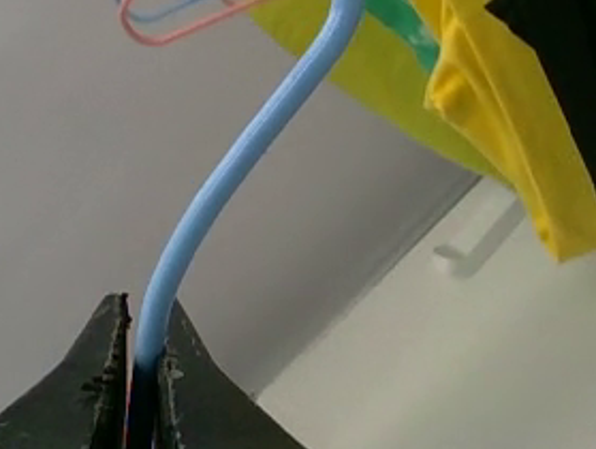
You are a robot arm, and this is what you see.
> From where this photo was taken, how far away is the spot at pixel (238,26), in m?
About 0.725 m
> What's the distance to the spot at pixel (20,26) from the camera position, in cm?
About 65.2 cm
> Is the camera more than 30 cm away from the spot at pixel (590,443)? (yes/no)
Yes
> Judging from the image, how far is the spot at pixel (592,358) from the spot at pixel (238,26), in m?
About 0.381 m
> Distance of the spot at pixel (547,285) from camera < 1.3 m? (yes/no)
Yes
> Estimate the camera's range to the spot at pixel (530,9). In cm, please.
About 36.6 cm
